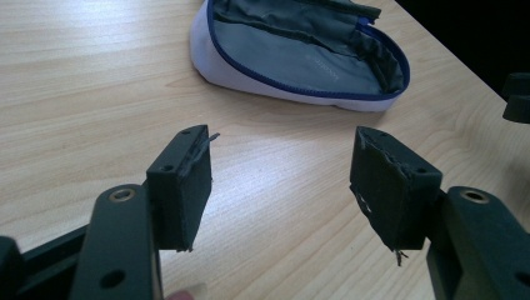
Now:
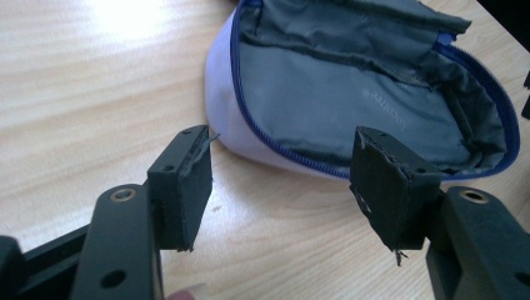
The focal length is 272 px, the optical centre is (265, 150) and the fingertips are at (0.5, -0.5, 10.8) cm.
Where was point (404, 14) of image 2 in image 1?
[330, 2]
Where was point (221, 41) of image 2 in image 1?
[200, 16]
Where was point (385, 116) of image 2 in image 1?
[322, 72]
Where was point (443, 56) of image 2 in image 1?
[363, 33]
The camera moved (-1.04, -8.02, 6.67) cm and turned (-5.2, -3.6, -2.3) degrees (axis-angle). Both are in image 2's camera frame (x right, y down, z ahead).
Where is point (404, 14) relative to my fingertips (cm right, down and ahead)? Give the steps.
Same point in image 1: (330, 2)
Lens distortion: small
Corrected for the turn = (330, 2) rotated by (5.2, 3.6, 2.3) degrees = (360, -32)
Parallax in y = -32 − 14 = -46 px
Pixels from centre = -32 − 150 = -182 px
Depth = (focal length × move down − pixels from centre × move ahead) ÷ parallax = (272 × (-8.02) − (-182) × 6.67) ÷ (-46) = (-2181.44 − (-1213.94)) ÷ (-46) = -967.5 ÷ (-46) = 21.0 cm
Right of the camera ≈ 10.8 cm
Down from the camera ≈ -10.6 cm
Offset = (right, down, depth) − fingertips = (10.8, -10.6, 21.0) − (0.5, -0.5, 10.8) = (10.3, -10.1, 10.2) cm
If I closed now, would that point be between the fingertips? no
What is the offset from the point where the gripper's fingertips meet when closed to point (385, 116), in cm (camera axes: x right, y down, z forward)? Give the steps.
Same point in image 1: (322, 72)
Lens distortion: small
Corrected for the turn = (322, 72) rotated by (5.2, 3.6, 2.3) degrees = (346, 46)
Parallax in y = 46 − 116 = -70 px
Pixels from centre = 46 − 150 = -104 px
Depth = (focal length × move down − pixels from centre × move ahead) ÷ parallax = (272 × (-8.02) − (-104) × 6.67) ÷ (-70) = (-2181.44 − (-693.68)) ÷ (-70) = -1487.76 ÷ (-70) = 21.3 cm
Right of the camera = (x − centre x) × depth ÷ focal length = (385 − 265) × 21.3 ÷ 272 = 9.4 cm
Down from the camera = (y − centre y) × depth ÷ focal length = (116 − 150) × 21.3 ÷ 272 = -2.7 cm
Offset = (right, down, depth) − fingertips = (9.4, -2.7, 21.3) − (0.5, -0.5, 10.8) = (8.9, -2.2, 10.5) cm
If I closed now, would that point be between the fingertips? no
